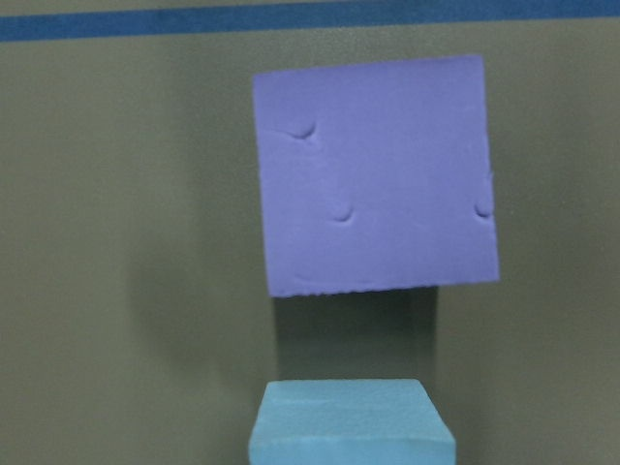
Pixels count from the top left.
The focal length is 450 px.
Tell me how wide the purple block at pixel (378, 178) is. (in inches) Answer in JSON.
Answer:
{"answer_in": 2.4}
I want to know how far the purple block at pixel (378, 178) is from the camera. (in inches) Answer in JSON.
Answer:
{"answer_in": 4.8}
